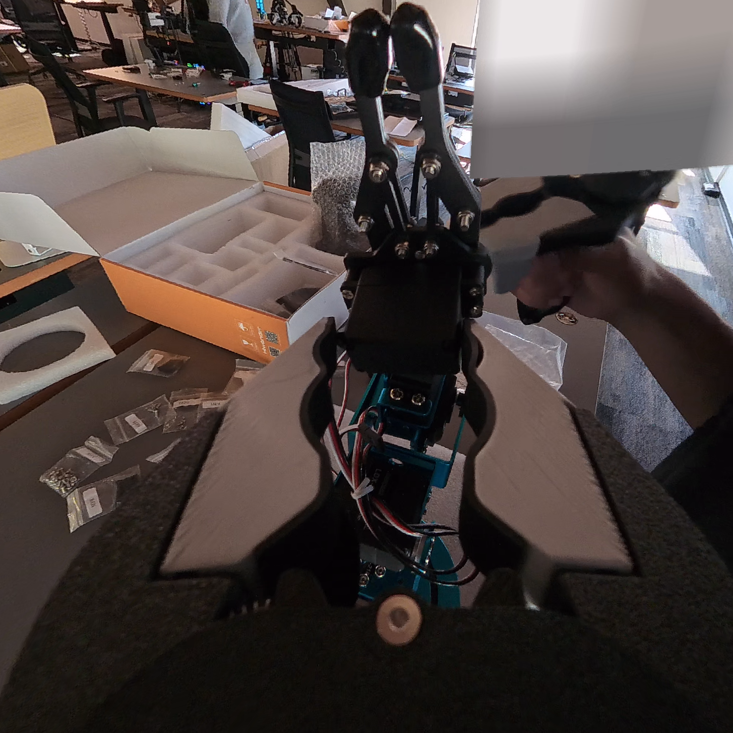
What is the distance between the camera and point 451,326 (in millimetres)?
132

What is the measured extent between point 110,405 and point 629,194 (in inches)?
21.19

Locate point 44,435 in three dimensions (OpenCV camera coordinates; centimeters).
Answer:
(-33.5, 7.2, 46.0)

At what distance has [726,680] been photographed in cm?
4.6

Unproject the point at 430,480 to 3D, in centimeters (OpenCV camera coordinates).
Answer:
(3.1, 5.4, 18.7)

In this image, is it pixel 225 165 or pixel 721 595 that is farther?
pixel 225 165

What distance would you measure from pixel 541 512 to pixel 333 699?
0.042 meters

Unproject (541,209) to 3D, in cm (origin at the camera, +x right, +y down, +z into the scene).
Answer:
(10.6, -9.5, 22.9)

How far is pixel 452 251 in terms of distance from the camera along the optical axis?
5.72 inches

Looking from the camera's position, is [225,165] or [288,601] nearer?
[288,601]

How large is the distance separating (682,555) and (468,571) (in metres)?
0.329

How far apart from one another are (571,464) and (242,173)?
83.5 cm

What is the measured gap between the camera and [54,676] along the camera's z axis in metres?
0.054

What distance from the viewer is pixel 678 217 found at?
11.661 ft

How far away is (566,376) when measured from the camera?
1.711 feet

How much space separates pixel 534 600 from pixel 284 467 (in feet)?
0.164

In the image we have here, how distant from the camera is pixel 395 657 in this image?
0.163ft

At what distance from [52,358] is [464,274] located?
22.88 inches

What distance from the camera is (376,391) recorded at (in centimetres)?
21.9

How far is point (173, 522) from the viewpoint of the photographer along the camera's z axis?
2.82 inches
